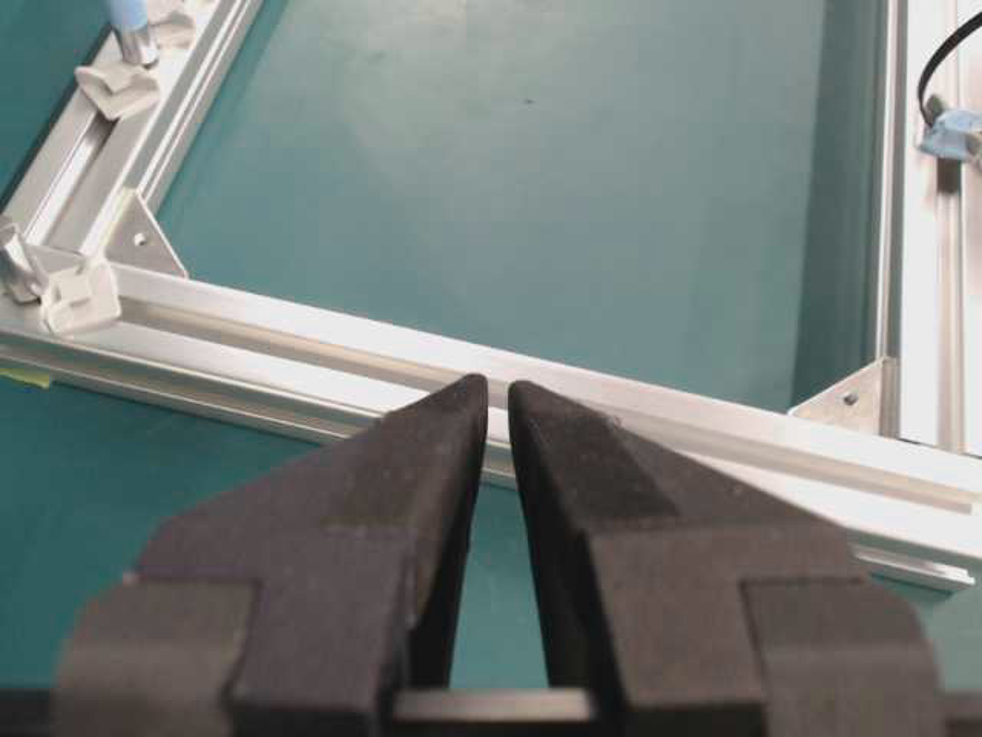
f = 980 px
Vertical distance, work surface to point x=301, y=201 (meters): 0.000
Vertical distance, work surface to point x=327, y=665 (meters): 0.210
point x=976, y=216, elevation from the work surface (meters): 0.029
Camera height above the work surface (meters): 0.268
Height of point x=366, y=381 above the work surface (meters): 0.025
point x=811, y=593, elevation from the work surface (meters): 0.209
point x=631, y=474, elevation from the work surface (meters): 0.193
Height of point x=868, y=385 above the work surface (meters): 0.023
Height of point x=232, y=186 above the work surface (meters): 0.000
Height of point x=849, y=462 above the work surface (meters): 0.028
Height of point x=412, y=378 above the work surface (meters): 0.021
